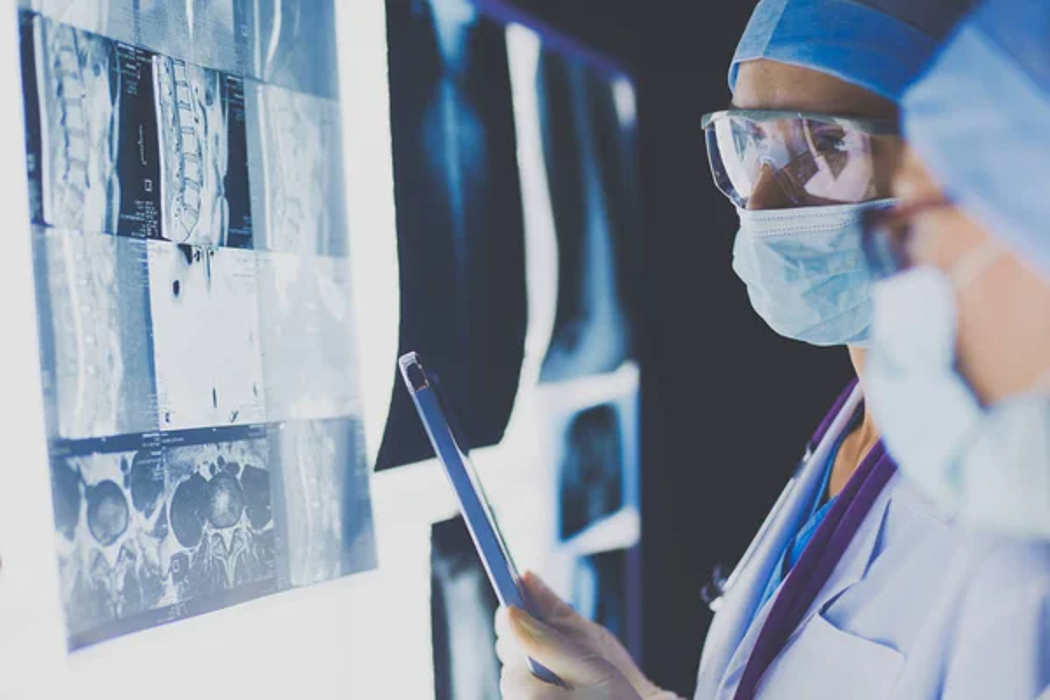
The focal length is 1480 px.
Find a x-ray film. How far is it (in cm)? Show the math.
Location: (590, 216)
Edge pixels: (580, 62), (597, 373)
Apparent span = √((597 − 580)² + (373 − 62)²) = 311 px
Actual span ≈ 32.7 cm
Distance = focal length × actual span ÷ apparent span = 1480 × 32.7 ÷ 311 = 155.6 cm
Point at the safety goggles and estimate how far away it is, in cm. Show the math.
Location: (800, 158)
Edge pixels: (707, 154), (896, 160)
Apparent span = √((896 − 707)² + (160 − 154)²) = 189 px
Actual span ≈ 14.6 cm
Distance = focal length × actual span ÷ apparent span = 1480 × 14.6 ÷ 189 = 114.3 cm
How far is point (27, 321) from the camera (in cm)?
94.9
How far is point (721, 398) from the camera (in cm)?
179.6
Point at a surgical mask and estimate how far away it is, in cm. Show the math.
Location: (807, 270)
Edge pixels: (763, 210), (861, 343)
Apparent span = √((861 − 763)² + (343 − 210)²) = 165 px
Actual span ≈ 12.9 cm
Distance = focal length × actual span ÷ apparent span = 1480 × 12.9 ÷ 165 = 115.7 cm
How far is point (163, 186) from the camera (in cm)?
102.8
